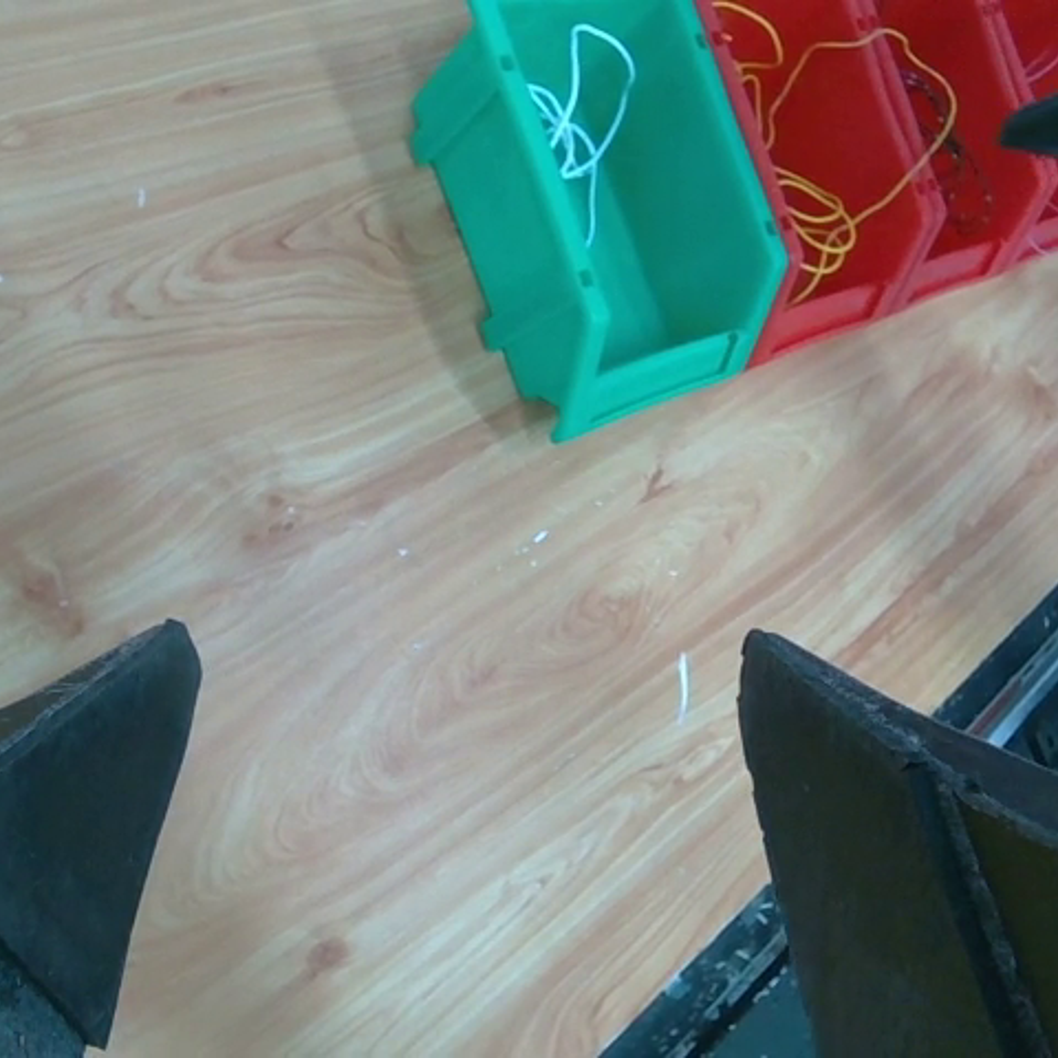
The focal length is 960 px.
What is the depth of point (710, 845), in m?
0.463
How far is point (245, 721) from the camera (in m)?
0.364
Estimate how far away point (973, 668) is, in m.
0.579
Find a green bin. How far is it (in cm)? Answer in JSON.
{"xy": [684, 303], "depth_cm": 47.2}
